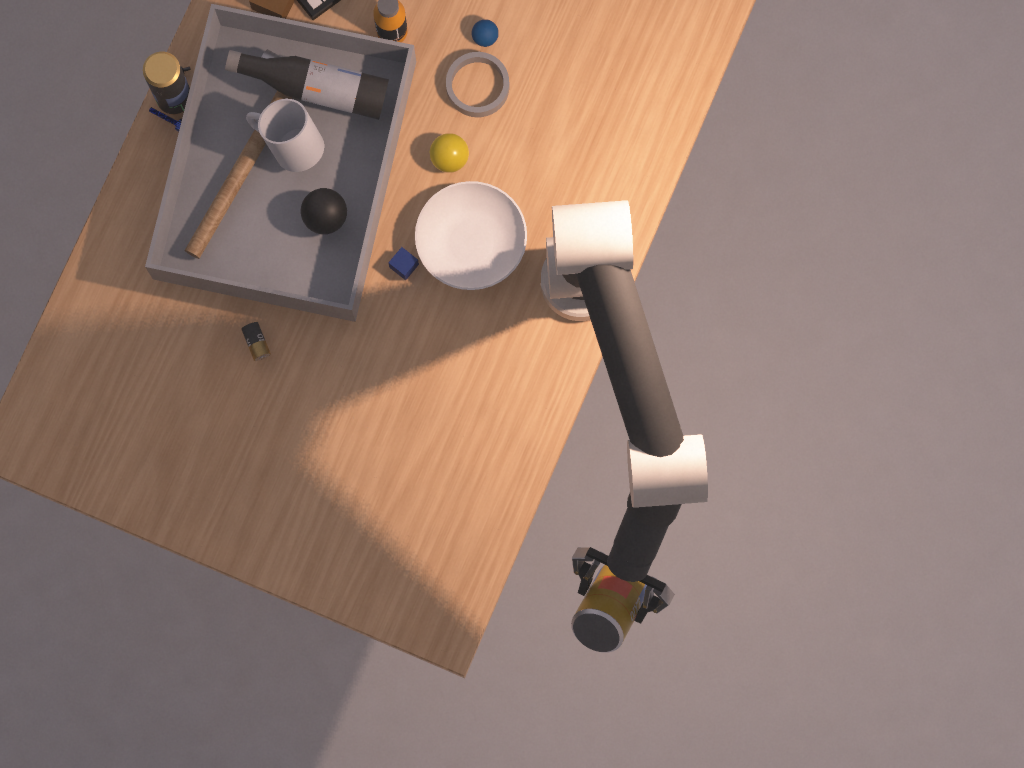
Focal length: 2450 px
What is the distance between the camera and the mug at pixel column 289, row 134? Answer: ~3.56 m.
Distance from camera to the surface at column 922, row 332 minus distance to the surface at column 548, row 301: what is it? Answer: ~0.93 m.
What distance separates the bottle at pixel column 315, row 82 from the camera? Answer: ~3.50 m.
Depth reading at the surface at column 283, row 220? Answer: ~3.55 m.
